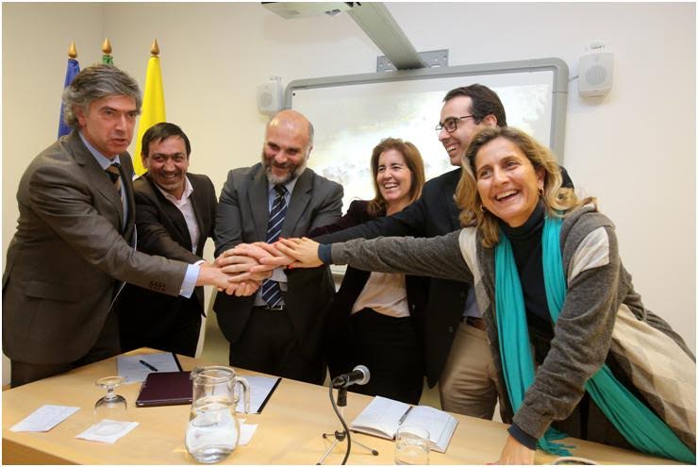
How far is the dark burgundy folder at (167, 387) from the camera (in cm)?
160.1
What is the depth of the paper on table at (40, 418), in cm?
137.3
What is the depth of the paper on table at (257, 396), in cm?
163.8
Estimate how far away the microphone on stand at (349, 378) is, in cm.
132.0
